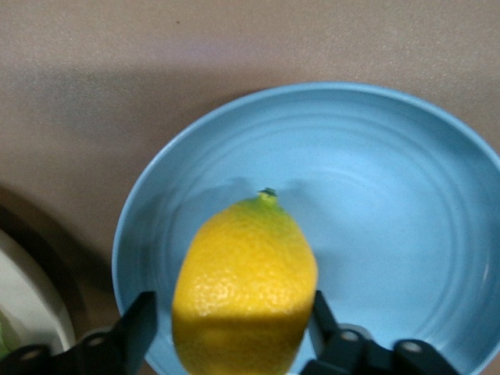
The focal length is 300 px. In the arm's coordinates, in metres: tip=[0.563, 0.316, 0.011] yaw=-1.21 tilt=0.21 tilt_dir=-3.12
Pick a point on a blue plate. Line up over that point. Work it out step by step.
Blue plate: pixel (390, 234)
Where the gripper would land: (234, 288)
Error right in the image ≈ 0.080 m
Error up in the image ≈ 0.039 m
Image right, in the arm's axes = (cos(yaw), sin(yaw)) = (cos(-1.21), sin(-1.21)) = (0.353, -0.936)
Image up, in the arm's axes = (-sin(yaw), cos(yaw)) = (0.936, 0.353)
Move = error right × image right + error up × image up = 0.080 × (0.353, -0.936) + 0.039 × (0.936, 0.353) = (0.065, -0.061) m
New position = tip + move = (0.563, 0.316) + (0.065, -0.061) = (0.628, 0.255) m
Distance to move = √(0.065² + (-0.061)²) = 0.089 m
Lined up before moving (within 0.02 m)? 0.089 ≥ 0.02, so no
